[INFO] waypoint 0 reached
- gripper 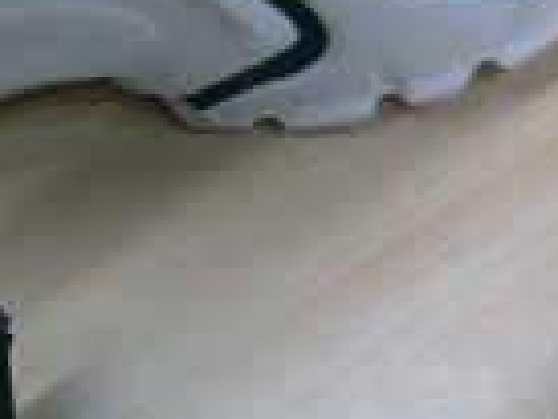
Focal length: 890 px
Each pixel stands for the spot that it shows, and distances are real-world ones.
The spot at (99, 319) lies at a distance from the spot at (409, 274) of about 1.6 inches.
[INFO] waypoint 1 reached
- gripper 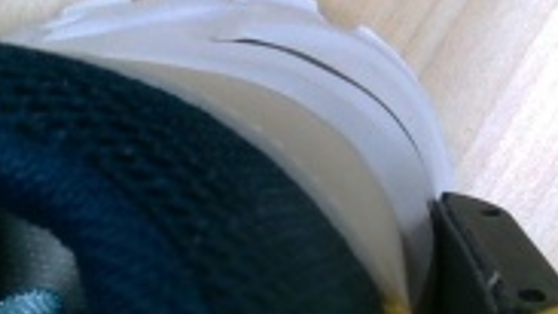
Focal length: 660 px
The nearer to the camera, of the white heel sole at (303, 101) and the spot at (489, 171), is the white heel sole at (303, 101).
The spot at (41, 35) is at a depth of 4.7 inches.
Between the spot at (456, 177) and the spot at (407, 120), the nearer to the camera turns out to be the spot at (407, 120).
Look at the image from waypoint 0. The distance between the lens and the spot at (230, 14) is 4.5 inches.
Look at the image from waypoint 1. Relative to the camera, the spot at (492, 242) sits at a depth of 3.6 inches.
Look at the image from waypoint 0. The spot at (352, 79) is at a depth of 4.9 inches.
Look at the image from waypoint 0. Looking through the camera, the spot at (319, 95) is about 4.9 inches away.
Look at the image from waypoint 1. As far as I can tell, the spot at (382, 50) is 5.0 inches from the camera.
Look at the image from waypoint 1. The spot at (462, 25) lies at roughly 5.4 inches from the camera.
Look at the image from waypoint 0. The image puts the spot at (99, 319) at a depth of 4.4 inches.
